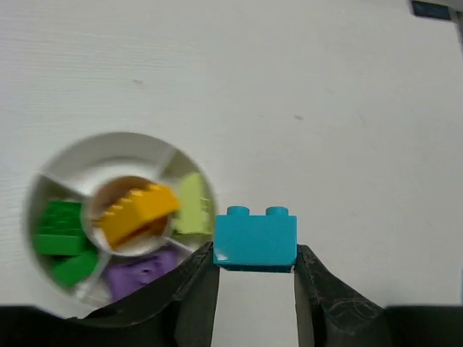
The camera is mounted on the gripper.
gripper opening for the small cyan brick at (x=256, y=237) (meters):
0.022
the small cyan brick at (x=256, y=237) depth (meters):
0.131
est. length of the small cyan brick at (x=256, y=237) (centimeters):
3.2
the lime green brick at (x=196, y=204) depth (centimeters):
27.2
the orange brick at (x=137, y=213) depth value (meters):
0.239
